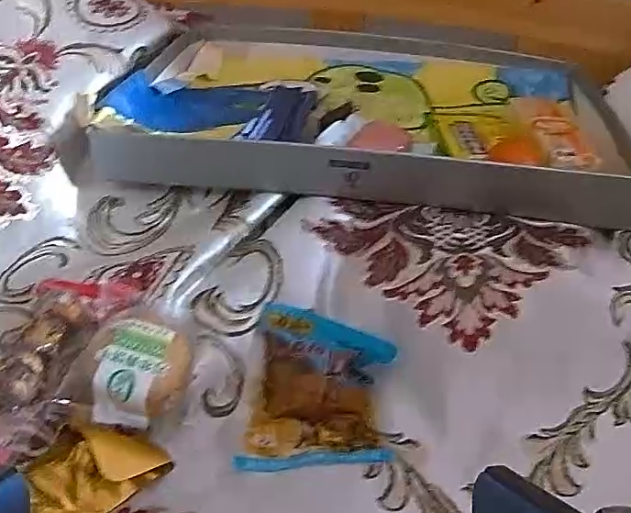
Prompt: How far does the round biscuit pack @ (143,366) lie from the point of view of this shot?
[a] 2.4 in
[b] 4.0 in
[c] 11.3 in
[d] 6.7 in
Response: c

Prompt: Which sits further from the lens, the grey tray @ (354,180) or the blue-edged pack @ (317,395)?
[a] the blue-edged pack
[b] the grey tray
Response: b

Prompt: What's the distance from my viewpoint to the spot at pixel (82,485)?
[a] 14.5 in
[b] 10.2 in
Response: b

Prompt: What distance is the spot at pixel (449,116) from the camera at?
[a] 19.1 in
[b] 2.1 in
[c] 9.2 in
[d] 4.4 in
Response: a

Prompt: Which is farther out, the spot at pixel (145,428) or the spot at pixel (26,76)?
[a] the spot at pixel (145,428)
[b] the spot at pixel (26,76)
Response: b

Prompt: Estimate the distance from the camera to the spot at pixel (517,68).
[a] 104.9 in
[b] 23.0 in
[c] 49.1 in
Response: b

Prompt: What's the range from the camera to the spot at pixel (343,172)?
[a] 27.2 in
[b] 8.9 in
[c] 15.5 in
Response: c

